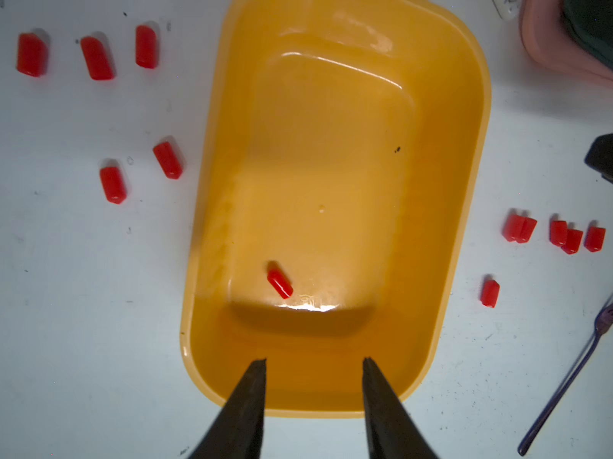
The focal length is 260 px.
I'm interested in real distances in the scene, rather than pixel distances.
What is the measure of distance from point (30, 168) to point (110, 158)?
52 mm

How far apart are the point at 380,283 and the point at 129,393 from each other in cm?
22.4

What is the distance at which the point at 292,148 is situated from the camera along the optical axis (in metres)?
0.204

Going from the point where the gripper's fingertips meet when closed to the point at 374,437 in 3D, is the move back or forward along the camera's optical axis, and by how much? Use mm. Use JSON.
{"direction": "back", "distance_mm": 19}

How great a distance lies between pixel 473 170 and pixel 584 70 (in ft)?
0.660

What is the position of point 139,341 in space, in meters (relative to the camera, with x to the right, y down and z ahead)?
(-0.132, 0.083, 0.210)

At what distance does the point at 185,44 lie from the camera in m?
0.185

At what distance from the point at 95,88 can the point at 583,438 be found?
591mm

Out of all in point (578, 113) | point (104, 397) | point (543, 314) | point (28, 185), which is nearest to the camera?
point (28, 185)

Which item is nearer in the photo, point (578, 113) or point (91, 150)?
point (91, 150)

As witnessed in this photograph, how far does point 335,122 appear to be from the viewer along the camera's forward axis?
0.206 m

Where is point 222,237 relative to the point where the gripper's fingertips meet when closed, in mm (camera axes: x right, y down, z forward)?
(-65, -43, 98)

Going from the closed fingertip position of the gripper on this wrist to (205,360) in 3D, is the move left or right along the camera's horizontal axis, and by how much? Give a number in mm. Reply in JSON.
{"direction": "left", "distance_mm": 66}

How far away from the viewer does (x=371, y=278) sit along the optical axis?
0.227 m

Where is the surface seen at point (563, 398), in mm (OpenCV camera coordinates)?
(293, 180, 287)

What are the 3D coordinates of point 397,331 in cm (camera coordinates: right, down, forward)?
(7.4, 7.7, 20.8)

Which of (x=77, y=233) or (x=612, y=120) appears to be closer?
(x=77, y=233)

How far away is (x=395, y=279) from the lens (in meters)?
0.223

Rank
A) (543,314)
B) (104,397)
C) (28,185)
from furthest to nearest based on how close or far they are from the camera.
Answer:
(543,314), (104,397), (28,185)

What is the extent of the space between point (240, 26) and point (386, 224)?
0.549 ft

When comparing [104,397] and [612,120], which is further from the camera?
[612,120]

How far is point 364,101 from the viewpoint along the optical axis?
0.206 metres

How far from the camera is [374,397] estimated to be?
0.076 metres

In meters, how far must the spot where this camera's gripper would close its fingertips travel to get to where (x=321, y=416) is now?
0.098

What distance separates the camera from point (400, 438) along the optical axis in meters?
0.062

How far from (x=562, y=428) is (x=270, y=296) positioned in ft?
1.229

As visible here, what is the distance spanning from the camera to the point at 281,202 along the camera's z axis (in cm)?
20.9
